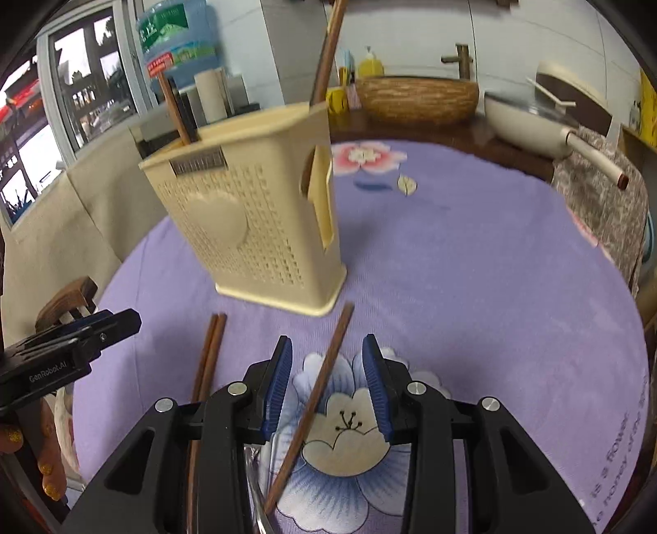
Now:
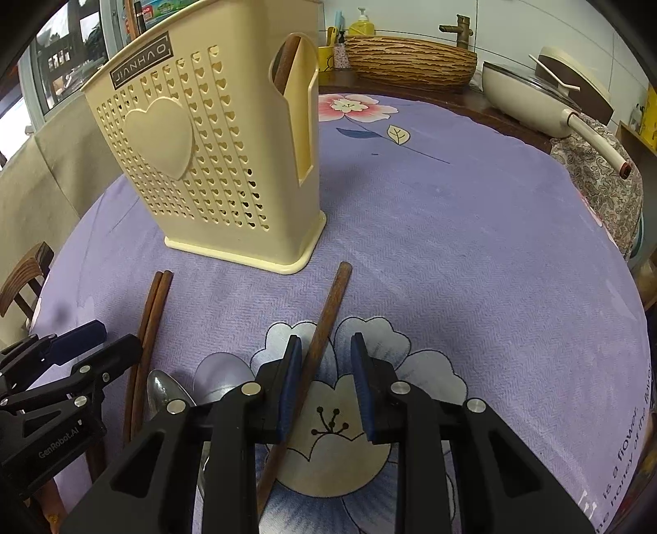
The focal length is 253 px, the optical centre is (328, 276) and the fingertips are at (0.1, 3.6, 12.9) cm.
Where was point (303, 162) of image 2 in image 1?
[326, 234]
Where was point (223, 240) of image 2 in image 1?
[268, 291]
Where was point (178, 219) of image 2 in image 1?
[231, 274]
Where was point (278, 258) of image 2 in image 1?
[310, 304]
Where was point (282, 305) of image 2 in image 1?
[314, 340]
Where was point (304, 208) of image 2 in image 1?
[329, 267]
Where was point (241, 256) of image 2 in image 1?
[282, 303]
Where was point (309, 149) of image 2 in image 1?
[330, 222]
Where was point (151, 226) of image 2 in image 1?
[201, 273]
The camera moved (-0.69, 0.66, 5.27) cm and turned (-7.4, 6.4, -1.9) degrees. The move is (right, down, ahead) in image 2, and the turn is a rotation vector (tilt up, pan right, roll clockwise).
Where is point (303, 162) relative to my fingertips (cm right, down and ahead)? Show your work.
Same point in image 1: (326, 234)
Lens distortion: too large to triangulate
Estimated depth ≈ 12.8 cm
Right of the camera ≈ -1.4 cm
Down from the camera ≈ -6.2 cm
Offset = (right, down, depth) − fingertips = (-1.4, -6.2, 12.8) − (0.1, 3.6, 12.9) = (-1.5, -9.8, -0.1) cm
Would closing now pinch that exact spot? no
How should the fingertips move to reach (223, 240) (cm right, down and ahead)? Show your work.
Same point in image 1: (268, 291)
Lens distortion: too large to triangulate
Estimated depth ≈ 15.4 cm
Right of the camera ≈ -6.8 cm
Down from the camera ≈ -2.4 cm
Offset = (right, down, depth) − fingertips = (-6.8, -2.4, 15.4) − (0.1, 3.6, 12.9) = (-6.9, -6.0, 2.5) cm
Would closing now pinch that exact spot? no
